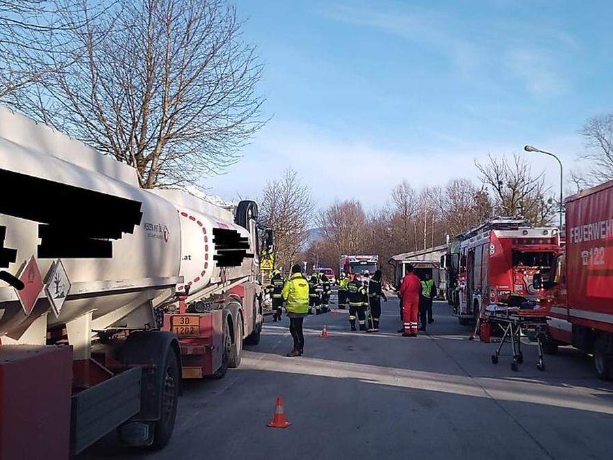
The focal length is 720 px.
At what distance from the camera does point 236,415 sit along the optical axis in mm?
9257

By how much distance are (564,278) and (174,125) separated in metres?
10.7

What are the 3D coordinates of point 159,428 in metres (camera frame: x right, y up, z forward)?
(-1.52, -2.05, 7.40)

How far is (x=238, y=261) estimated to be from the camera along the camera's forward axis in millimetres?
14804

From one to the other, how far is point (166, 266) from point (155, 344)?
1.01 metres

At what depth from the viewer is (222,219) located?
47.8ft

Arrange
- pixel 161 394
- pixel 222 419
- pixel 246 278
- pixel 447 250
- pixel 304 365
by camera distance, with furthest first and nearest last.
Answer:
pixel 447 250, pixel 246 278, pixel 304 365, pixel 222 419, pixel 161 394

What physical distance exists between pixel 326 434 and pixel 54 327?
3514mm

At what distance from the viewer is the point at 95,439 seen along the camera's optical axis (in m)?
5.70

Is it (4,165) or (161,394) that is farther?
(161,394)

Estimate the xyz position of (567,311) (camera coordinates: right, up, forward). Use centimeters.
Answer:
(499, -155, 1407)

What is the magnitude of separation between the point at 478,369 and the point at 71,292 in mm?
10057

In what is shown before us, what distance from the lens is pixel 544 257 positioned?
20272 mm

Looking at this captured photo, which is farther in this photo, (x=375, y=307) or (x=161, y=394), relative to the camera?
(x=375, y=307)

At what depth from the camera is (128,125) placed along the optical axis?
1927 centimetres

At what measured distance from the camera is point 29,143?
17.8ft

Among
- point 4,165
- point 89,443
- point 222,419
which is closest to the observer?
point 4,165

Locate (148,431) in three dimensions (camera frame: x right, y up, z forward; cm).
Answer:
(-159, -203, 723)

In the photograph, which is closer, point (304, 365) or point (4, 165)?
point (4, 165)

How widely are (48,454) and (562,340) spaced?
1225 cm

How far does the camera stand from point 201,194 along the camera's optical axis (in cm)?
1480

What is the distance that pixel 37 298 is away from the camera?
15.2 feet

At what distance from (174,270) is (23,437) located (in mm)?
4446
